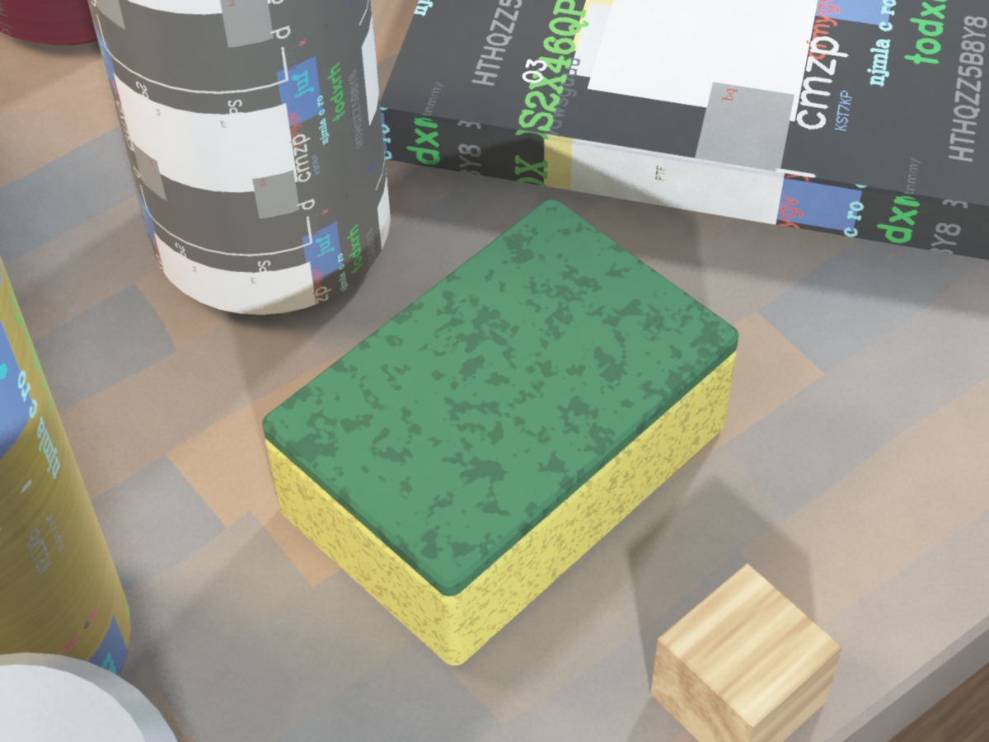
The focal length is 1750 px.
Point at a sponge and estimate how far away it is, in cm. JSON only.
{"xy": [500, 426], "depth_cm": 39.2}
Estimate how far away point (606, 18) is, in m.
0.499
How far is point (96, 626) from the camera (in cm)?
37.5
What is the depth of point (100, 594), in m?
0.373
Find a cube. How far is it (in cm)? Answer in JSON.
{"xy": [744, 664], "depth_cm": 36.8}
